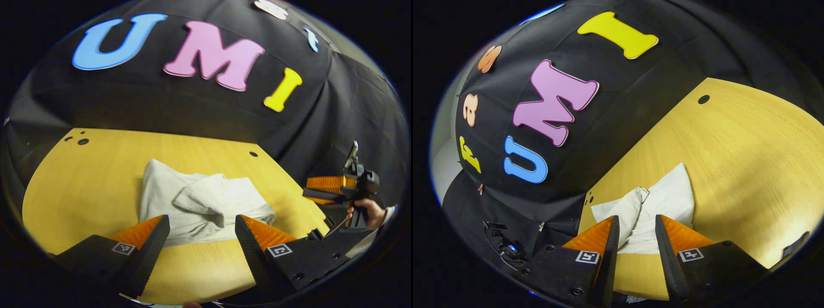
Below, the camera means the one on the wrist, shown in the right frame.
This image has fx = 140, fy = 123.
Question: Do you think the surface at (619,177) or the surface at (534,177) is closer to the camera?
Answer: the surface at (619,177)

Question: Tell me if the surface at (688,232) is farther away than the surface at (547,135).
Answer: no

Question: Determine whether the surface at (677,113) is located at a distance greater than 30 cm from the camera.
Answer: yes

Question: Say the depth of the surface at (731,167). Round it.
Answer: 20 cm

